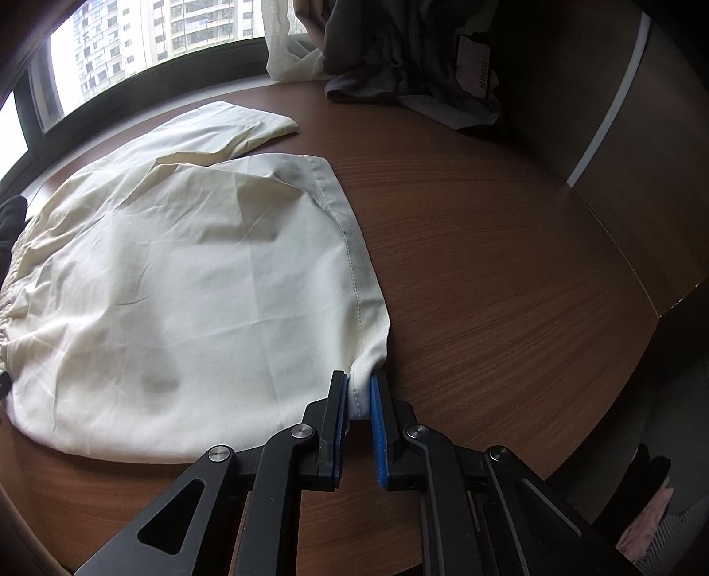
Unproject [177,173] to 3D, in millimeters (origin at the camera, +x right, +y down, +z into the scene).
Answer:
(-167, -121, 193)

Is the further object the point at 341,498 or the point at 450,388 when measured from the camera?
the point at 450,388

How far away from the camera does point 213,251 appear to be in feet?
0.520

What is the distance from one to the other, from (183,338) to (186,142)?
0.265m

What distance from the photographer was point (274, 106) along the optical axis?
0.309 metres

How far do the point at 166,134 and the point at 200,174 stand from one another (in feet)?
0.597

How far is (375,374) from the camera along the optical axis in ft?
0.383

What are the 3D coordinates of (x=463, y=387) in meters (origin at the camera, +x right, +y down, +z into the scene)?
(0.060, 0.048, 0.143)

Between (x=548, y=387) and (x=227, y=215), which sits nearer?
(x=548, y=387)

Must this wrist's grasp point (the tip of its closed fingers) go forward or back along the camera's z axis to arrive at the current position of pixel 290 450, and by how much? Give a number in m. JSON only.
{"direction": "back", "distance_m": 0.061}

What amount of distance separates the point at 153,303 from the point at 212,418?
8.3 cm

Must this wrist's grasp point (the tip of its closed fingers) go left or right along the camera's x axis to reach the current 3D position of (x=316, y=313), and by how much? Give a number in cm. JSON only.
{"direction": "left", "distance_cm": 2.3}

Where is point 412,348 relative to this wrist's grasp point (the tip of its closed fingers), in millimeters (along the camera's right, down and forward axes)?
(30, -11, 24)

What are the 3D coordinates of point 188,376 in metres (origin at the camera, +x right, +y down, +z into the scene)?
(-0.087, 0.038, 0.120)

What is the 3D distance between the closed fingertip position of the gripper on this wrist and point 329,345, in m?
0.023

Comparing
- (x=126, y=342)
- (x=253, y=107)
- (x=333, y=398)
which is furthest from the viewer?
(x=253, y=107)

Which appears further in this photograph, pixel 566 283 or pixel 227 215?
pixel 566 283

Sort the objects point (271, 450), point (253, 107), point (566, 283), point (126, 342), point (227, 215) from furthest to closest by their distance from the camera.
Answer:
1. point (253, 107)
2. point (566, 283)
3. point (227, 215)
4. point (126, 342)
5. point (271, 450)

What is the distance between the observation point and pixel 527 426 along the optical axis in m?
0.131

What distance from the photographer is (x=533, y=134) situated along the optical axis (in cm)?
33.7

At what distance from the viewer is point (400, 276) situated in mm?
177

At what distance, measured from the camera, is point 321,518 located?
10.4 cm

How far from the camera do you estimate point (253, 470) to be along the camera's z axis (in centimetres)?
6.3

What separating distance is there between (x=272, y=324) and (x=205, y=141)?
0.839 feet

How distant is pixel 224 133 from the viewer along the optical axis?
0.250 meters

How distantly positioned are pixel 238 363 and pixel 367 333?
0.068 metres

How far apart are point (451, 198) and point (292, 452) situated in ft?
0.773
